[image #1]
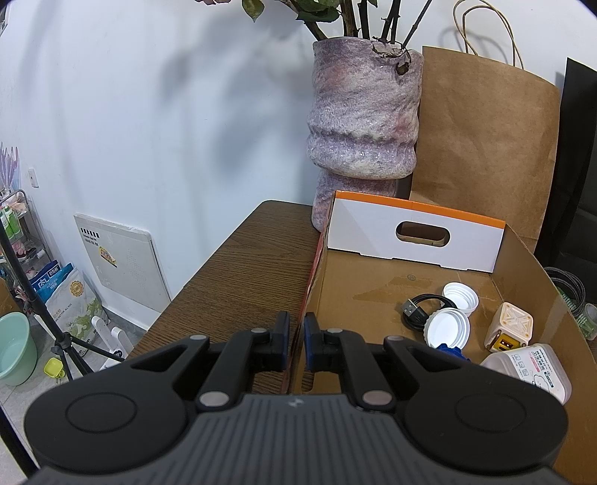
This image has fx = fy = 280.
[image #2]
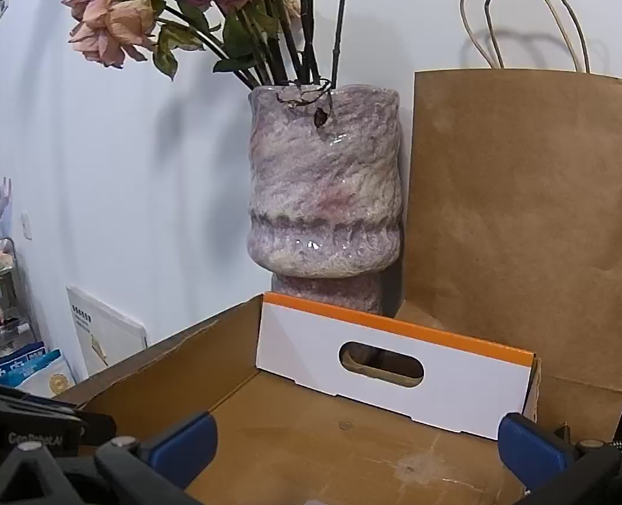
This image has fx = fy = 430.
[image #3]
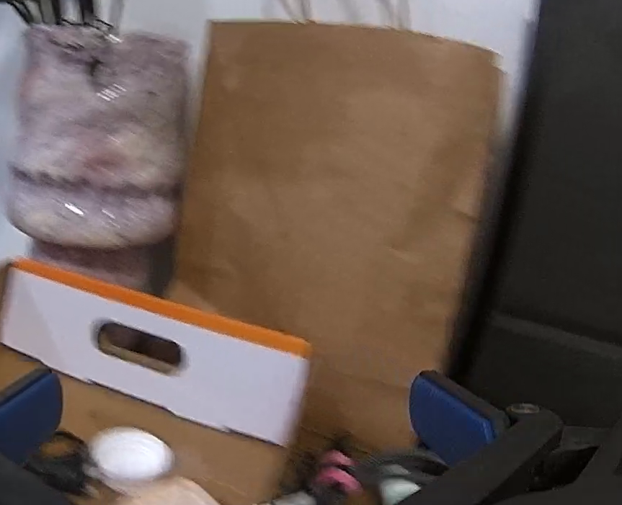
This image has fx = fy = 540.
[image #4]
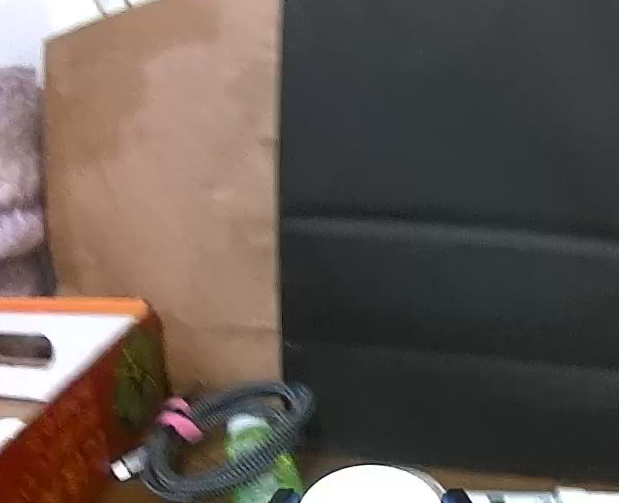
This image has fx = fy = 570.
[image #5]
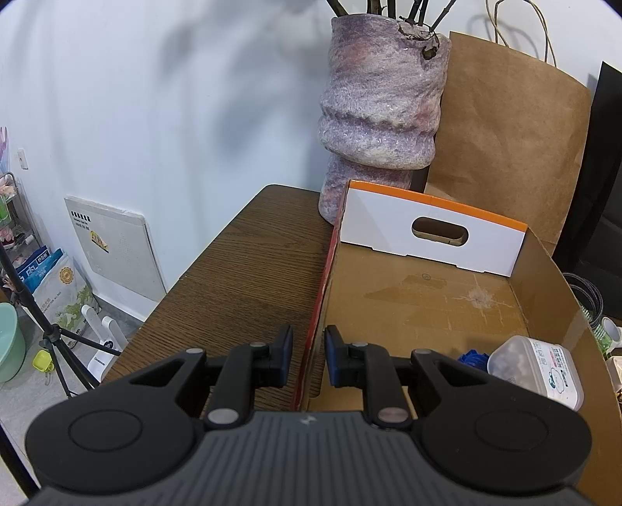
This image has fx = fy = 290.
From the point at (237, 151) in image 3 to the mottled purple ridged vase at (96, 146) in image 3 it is 10 centimetres.
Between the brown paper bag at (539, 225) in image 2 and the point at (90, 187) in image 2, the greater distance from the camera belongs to the point at (90, 187) in image 2.
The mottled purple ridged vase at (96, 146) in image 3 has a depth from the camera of 32 centimetres.
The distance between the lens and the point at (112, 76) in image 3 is 31 centimetres.
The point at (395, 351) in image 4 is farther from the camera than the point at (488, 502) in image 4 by 7 centimetres.
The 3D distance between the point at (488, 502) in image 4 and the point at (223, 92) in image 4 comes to 27 centimetres.
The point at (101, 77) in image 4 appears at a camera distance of 37 centimetres.
